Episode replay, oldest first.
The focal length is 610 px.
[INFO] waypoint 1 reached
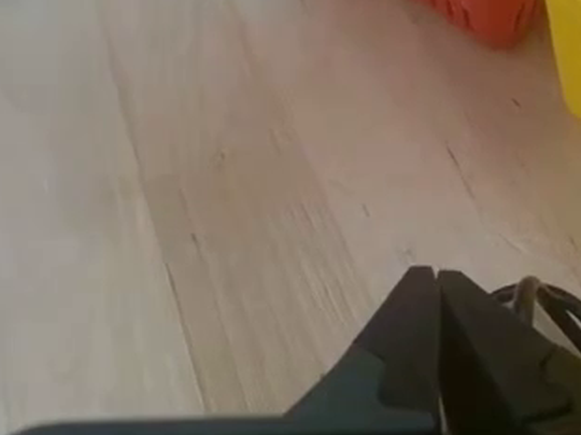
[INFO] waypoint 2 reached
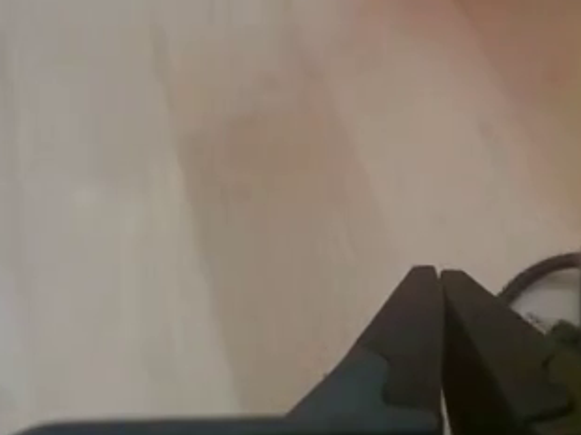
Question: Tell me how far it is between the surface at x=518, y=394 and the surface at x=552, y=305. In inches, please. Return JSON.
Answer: {"value_in": 3.3}

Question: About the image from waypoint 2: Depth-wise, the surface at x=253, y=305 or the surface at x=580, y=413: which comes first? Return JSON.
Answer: {"value": "surface at x=580, y=413"}

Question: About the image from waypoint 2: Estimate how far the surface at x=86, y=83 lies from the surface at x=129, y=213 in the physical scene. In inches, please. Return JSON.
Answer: {"value_in": 2.3}

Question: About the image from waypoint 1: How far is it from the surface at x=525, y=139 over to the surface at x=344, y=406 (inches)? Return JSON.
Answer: {"value_in": 5.0}

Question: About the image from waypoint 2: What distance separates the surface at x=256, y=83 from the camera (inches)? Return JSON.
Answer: {"value_in": 7.7}

